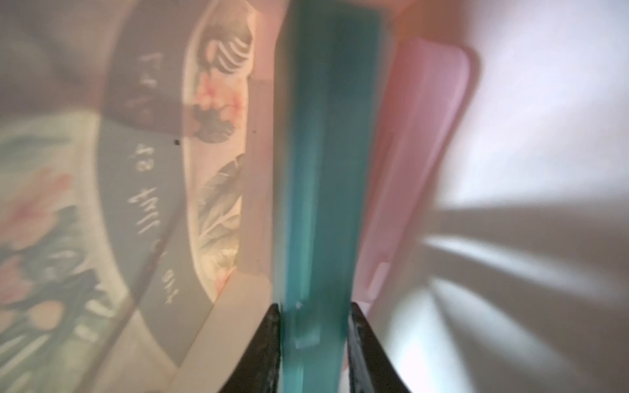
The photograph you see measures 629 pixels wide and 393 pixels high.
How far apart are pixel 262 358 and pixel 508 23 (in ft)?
0.380

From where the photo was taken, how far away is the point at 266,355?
6.8 centimetres

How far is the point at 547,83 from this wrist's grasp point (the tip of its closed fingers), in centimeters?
10.4

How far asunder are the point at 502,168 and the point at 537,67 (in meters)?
0.025

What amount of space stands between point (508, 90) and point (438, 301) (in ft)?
0.282

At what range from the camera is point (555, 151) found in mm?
53

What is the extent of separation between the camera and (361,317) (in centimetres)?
8.3

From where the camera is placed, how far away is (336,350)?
89 millimetres

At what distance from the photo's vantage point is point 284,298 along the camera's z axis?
0.271 feet

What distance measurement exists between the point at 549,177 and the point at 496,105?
0.024 m

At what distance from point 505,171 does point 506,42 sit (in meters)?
0.035

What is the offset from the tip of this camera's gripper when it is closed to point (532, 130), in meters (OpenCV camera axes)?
(0.057, -0.065, -0.038)

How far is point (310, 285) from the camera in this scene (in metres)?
0.080

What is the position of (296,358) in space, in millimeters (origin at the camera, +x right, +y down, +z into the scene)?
(-6, 60, 86)

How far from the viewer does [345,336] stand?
8.8 cm

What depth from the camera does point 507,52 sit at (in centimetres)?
6.3

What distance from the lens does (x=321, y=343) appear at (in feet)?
0.284

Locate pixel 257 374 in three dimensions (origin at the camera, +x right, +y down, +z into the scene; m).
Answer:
(-0.015, 0.047, 0.061)

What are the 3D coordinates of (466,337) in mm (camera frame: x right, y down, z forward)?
(63, 55, 89)

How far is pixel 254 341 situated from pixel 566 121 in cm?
10.1
